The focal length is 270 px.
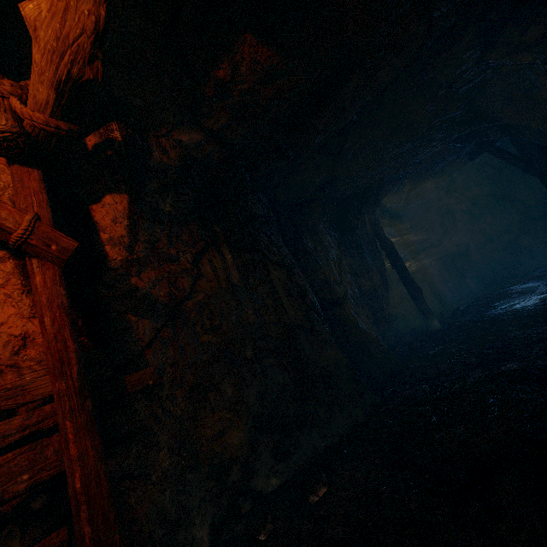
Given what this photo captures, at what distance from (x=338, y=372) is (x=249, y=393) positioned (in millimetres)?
1484

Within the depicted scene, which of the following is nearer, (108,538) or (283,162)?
(108,538)

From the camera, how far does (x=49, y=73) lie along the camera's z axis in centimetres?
185

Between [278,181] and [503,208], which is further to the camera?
[503,208]

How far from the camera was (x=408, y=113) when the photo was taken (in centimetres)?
542

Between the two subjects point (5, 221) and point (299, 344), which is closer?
point (5, 221)

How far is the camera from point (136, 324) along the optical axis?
9.12 ft

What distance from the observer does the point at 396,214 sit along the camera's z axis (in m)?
11.7

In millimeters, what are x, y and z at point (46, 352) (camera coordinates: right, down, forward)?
(-1566, 546, 1888)

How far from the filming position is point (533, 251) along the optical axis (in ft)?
34.7

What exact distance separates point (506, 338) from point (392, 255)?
454 cm

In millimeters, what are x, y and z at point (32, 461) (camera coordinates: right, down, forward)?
(-1503, 1168, 1702)

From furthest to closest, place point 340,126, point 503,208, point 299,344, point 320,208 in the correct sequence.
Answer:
1. point 503,208
2. point 320,208
3. point 340,126
4. point 299,344

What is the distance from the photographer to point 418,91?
4941 mm

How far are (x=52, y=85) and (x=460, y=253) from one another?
1404 cm

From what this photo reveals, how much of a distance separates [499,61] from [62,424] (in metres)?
7.84

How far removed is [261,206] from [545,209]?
11.6 meters

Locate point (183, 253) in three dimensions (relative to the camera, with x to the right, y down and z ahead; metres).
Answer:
(-1.22, -0.27, 3.71)

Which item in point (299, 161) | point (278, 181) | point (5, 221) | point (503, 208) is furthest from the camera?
point (503, 208)

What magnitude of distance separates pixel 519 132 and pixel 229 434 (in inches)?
352

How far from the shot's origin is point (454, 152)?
841cm

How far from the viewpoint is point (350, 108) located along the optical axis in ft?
14.7

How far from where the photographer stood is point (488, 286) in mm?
11266
